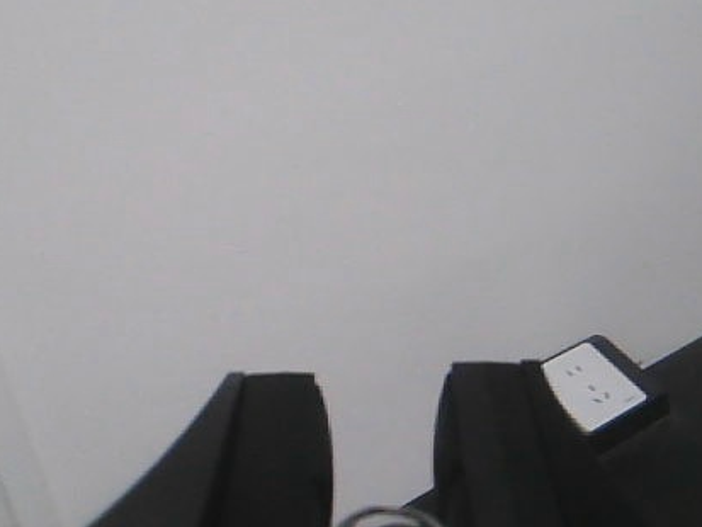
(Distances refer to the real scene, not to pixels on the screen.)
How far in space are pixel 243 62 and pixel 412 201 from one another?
209mm

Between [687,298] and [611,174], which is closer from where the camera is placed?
[611,174]

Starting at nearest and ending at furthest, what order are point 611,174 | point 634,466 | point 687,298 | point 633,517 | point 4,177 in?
point 633,517
point 4,177
point 634,466
point 611,174
point 687,298

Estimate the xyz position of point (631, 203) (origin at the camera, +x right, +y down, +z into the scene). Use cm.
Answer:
(31.8, -6.8, 93.8)

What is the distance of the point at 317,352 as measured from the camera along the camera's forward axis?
0.77m

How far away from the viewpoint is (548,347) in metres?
0.90

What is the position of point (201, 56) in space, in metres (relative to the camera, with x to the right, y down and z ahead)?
(-0.122, -0.169, 0.681)

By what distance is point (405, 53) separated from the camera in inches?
30.48

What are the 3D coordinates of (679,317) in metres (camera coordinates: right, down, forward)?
(0.393, 0.064, 0.998)

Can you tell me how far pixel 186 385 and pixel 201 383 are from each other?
13 mm

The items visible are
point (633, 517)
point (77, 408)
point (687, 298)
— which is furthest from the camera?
point (687, 298)

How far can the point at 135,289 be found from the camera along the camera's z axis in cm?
67.8

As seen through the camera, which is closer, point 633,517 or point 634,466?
point 633,517

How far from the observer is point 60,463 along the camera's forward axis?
2.188ft

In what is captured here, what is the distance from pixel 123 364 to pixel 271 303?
0.436ft

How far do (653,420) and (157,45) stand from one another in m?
0.60

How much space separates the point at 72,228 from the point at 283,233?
176 millimetres

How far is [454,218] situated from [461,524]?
740 millimetres

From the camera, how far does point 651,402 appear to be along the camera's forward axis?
851 mm

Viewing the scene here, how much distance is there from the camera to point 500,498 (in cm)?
9.3

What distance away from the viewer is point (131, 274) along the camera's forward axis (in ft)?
2.21

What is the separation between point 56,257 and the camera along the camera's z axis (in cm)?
64.6

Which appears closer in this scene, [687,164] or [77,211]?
[77,211]
